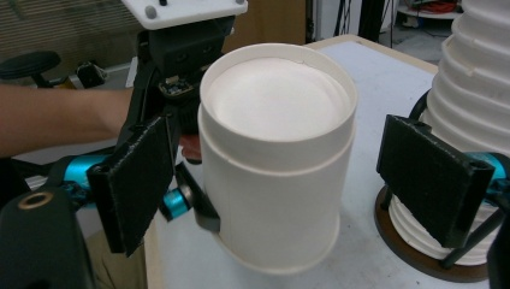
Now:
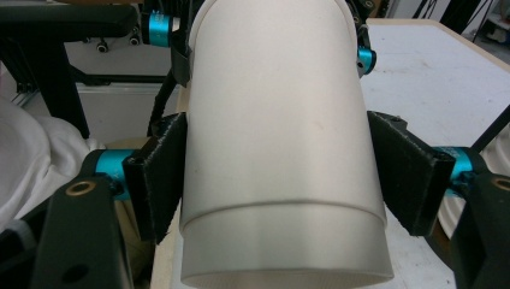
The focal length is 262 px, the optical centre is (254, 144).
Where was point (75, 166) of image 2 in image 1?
hidden
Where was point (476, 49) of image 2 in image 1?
[391, 54]
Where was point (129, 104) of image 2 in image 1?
hidden
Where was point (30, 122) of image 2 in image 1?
out of view
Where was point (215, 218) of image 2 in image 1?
out of view
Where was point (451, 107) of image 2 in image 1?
[382, 114]
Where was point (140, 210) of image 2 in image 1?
on the gripper
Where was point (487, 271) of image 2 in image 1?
on the gripper
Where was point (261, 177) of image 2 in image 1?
out of view
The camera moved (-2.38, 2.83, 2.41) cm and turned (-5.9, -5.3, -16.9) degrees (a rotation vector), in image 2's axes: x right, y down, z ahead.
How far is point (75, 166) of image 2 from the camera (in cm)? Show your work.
Match in image 1: hidden, so can't triangulate
Depth by eye ~ 28.8 cm
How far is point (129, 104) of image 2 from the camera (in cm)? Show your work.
Match in image 1: hidden, so can't triangulate
Depth by eye ~ 129.6 cm
